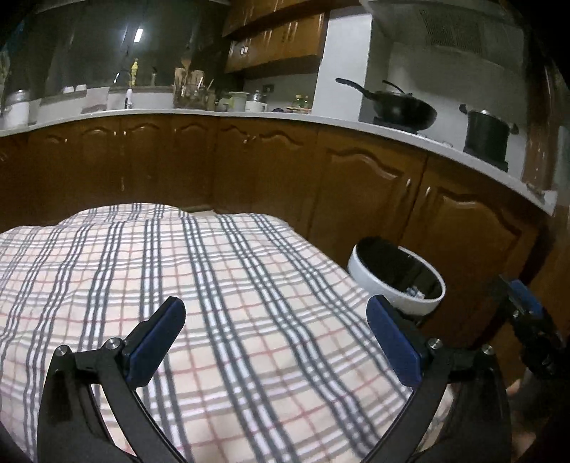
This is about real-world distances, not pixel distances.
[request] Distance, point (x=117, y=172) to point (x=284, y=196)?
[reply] about 106.6 cm
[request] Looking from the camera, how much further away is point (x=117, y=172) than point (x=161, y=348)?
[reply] about 102.6 cm
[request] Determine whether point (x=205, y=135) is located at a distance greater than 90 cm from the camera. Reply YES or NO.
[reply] YES
